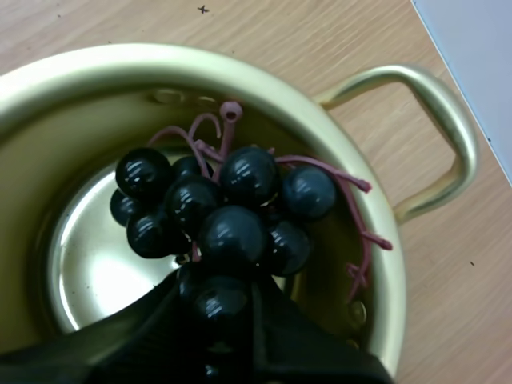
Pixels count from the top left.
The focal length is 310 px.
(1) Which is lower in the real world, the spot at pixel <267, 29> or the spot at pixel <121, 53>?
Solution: The spot at pixel <267, 29> is lower.
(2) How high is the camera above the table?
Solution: The camera is at 0.170 metres.
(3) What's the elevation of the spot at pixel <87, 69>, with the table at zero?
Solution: Its height is 0.072 metres.
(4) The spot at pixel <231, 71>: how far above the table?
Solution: Its height is 0.072 metres.
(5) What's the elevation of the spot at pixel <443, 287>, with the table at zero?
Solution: It's 0.000 metres up.
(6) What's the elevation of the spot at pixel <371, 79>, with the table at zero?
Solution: It's 0.083 metres up.
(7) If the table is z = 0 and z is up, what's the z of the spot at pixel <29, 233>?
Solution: Its height is 0.018 metres.
